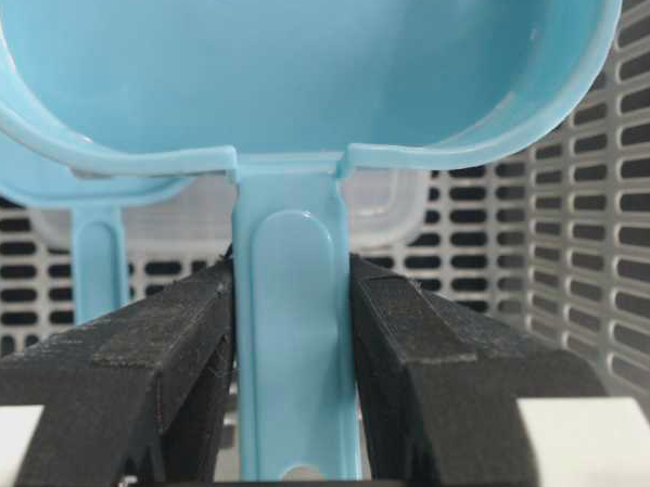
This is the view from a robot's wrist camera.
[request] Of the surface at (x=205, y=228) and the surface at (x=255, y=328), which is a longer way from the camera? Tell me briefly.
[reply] The more distant is the surface at (x=205, y=228).
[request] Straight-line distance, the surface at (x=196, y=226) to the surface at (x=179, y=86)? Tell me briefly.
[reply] About 18.1cm apart.
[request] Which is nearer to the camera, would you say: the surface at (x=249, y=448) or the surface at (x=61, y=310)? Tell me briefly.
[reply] The surface at (x=249, y=448) is the nearer one.
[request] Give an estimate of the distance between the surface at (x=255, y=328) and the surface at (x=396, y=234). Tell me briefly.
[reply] Approximately 22.1cm.
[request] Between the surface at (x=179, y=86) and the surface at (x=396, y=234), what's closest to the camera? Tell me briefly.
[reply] That would be the surface at (x=179, y=86).
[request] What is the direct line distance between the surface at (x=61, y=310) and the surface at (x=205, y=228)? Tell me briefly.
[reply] The distance is about 12.6cm.
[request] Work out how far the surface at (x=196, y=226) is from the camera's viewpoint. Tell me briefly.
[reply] Somewhere near 35.3cm.
